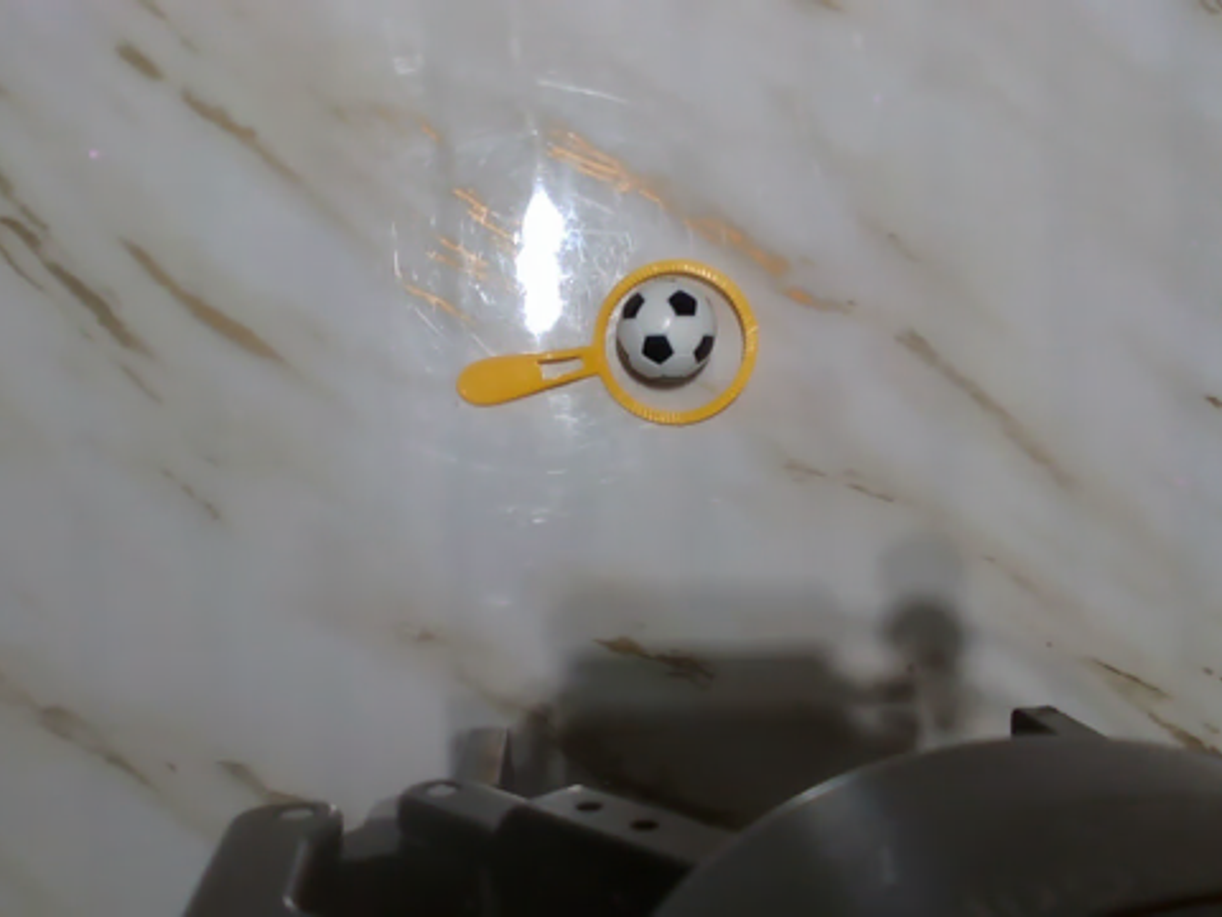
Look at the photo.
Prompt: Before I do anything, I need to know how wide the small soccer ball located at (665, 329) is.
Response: 33 millimeters

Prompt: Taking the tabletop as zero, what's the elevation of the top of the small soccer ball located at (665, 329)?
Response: 34 millimeters

